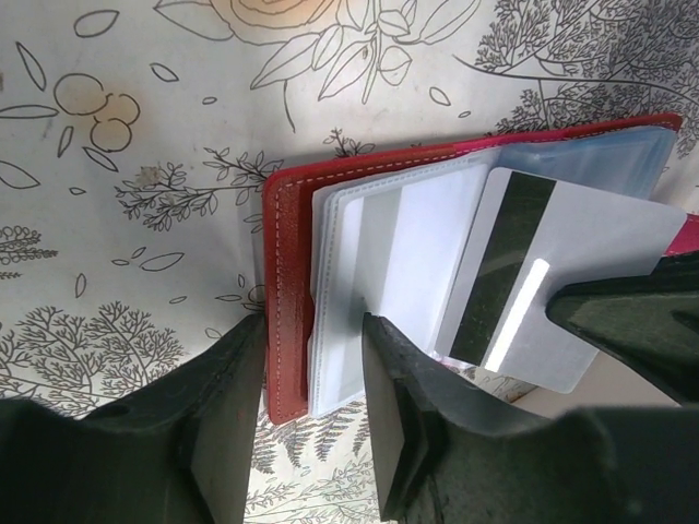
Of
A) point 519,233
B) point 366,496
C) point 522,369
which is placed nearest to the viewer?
point 519,233

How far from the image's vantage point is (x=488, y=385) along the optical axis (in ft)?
0.794

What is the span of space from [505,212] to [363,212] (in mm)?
52

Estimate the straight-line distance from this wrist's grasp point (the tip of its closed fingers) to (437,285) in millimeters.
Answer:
46

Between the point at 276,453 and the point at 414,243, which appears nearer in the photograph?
the point at 414,243

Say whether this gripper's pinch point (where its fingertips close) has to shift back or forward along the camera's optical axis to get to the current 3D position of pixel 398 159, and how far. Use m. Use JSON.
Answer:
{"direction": "back", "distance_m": 0.019}

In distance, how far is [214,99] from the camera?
4.12 inches

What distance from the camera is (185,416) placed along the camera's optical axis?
0.067 metres

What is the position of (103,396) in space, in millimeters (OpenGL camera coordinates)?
(-75, -41, -138)

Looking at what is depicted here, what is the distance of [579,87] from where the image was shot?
0.151 metres

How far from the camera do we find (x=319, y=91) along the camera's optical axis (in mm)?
115

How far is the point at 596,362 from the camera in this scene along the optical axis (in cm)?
26.5

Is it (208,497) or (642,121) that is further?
(642,121)

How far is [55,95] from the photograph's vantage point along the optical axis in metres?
0.090

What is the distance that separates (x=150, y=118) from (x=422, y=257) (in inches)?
3.49

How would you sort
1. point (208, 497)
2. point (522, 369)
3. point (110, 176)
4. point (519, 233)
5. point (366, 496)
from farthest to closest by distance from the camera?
point (366, 496) > point (522, 369) > point (519, 233) > point (110, 176) > point (208, 497)

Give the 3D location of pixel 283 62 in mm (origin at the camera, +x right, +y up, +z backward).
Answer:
(-15, 46, -107)

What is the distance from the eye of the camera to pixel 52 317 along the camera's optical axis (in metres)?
0.117

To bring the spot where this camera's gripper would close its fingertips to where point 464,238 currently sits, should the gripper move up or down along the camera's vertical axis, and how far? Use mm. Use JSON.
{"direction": "up", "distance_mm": 28}

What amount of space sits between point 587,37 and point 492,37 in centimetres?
3.5

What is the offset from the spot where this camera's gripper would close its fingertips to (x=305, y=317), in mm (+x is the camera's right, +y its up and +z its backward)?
(-3, 3, 4)

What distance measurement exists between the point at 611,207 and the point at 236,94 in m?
0.111

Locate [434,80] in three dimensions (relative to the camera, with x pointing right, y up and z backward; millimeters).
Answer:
(22, 48, -127)

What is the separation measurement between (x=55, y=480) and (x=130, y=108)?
0.083 metres

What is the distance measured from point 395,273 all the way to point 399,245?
11mm

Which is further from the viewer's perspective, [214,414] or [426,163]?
[426,163]

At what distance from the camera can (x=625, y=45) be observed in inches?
5.88
